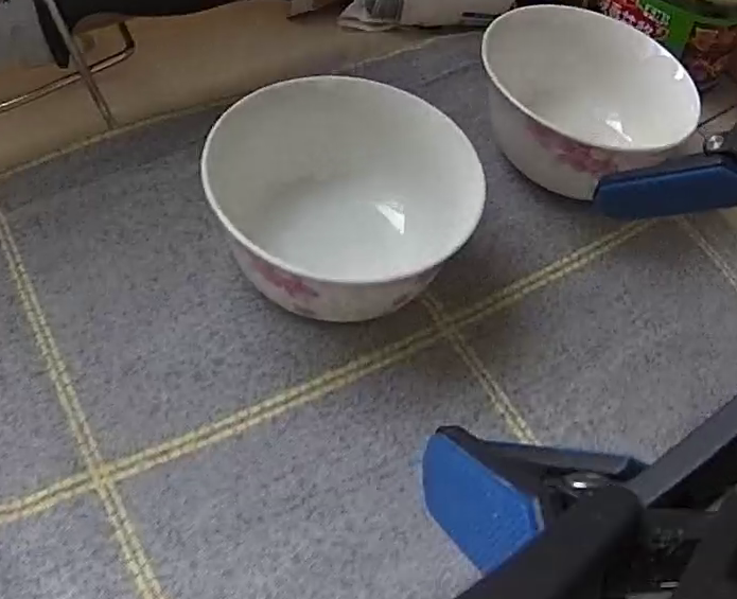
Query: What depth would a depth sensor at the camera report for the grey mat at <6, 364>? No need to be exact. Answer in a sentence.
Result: As far as I can tell, the grey mat at <6, 364> is 283 mm from the camera.
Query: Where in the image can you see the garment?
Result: I'd need a view that shows the garment, and this one doesn't.
